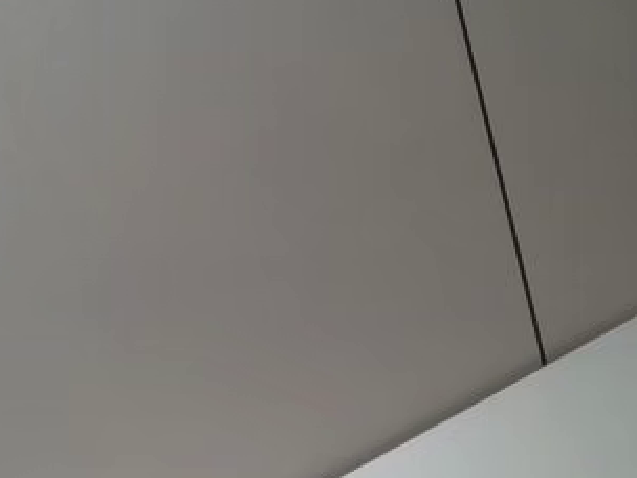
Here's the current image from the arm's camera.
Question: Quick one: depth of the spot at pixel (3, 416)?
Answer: 47.8 centimeters

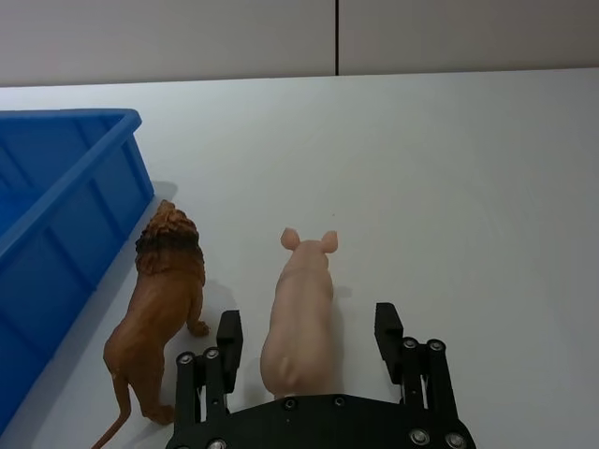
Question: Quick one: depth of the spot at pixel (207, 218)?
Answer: 29.0 centimeters

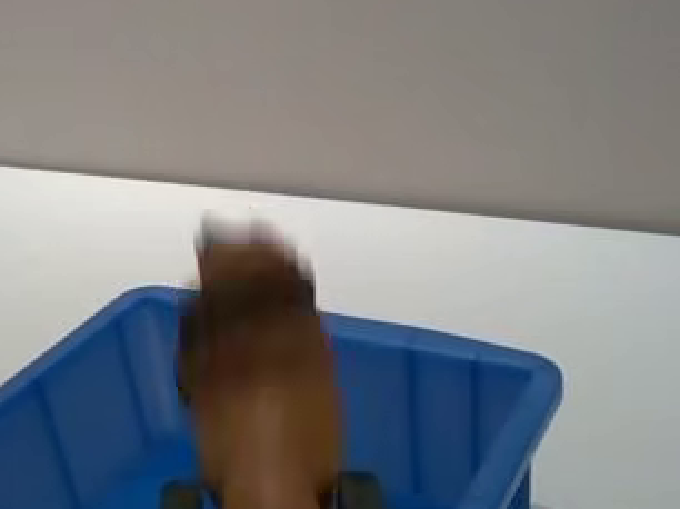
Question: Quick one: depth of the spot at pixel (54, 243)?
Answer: 57.4 centimeters

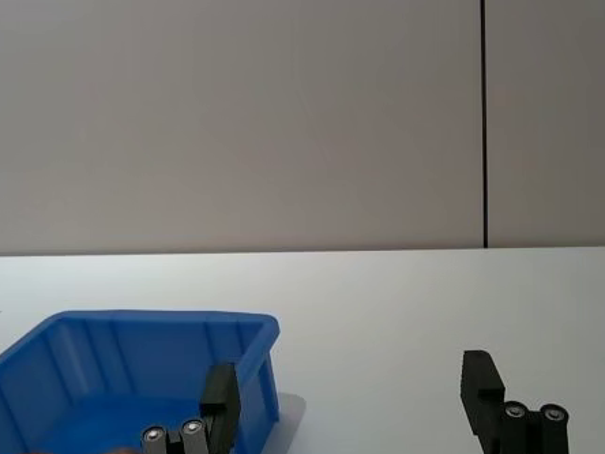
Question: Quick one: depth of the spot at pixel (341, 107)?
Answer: 55.3 centimeters

